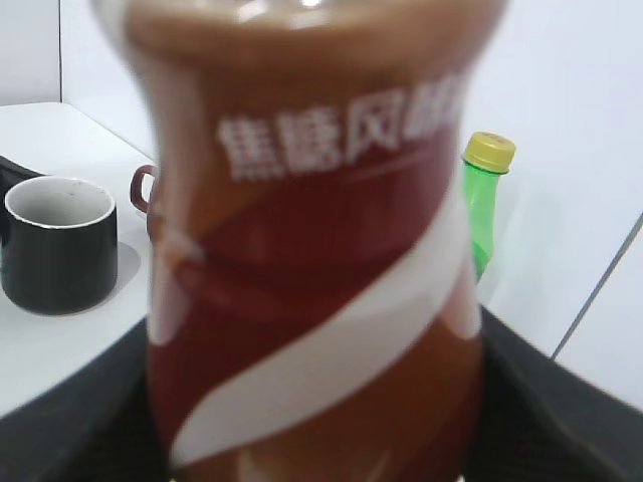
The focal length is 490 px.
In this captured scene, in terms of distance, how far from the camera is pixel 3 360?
33.6cm

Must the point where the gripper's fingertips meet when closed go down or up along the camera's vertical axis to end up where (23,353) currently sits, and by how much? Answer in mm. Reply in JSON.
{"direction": "down", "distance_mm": 66}

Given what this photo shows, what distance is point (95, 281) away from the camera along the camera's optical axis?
38.5 cm

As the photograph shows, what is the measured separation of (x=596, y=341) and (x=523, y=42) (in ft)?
0.838

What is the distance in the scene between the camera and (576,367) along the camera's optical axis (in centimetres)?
44.0

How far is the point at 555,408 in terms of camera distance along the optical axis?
0.070 meters

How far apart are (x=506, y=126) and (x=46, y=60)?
0.644 meters

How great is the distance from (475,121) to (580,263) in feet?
0.479

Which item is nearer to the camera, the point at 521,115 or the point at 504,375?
the point at 504,375

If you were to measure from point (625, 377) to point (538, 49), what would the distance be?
11.06 inches

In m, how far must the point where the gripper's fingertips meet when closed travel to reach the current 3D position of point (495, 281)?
0.376

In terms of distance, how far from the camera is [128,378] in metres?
0.082

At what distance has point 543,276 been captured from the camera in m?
0.430

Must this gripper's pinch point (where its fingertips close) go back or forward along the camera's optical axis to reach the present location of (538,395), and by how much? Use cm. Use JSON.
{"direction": "back", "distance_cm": 4.8}

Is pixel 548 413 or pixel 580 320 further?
pixel 580 320

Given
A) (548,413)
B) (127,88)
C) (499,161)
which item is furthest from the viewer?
(127,88)

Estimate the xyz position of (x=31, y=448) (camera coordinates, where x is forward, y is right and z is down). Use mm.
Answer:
(63, -37, 29)

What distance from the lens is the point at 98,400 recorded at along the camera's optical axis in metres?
0.075

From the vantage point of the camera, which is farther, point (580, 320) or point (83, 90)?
point (83, 90)

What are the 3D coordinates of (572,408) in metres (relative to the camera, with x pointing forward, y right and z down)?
(0.070, 0.035, 0.026)

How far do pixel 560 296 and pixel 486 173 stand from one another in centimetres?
16.5

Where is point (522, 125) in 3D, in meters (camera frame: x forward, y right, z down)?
(0.403, 0.162, -0.079)

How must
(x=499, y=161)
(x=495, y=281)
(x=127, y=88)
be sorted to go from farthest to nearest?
1. (x=127, y=88)
2. (x=495, y=281)
3. (x=499, y=161)

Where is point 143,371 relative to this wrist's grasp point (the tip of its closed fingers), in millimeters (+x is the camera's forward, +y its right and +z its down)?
(-36, -30, 0)

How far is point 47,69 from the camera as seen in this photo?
0.718m

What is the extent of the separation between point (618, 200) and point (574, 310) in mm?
105

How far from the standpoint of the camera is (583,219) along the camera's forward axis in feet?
1.296
